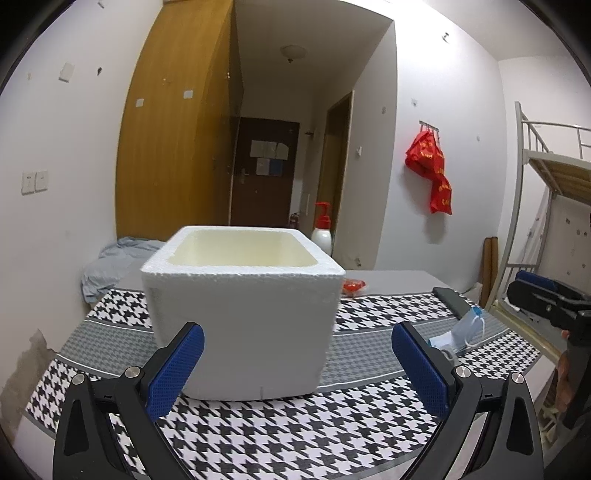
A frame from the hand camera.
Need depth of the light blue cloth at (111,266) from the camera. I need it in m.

0.955 m

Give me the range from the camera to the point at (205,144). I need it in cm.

146.8 cm

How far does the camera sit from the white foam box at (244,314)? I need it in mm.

180 mm

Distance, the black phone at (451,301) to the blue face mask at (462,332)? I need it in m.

0.198 m

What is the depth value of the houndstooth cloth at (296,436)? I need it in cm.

18.2 cm

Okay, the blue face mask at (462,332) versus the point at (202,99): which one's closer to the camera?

The blue face mask at (462,332)

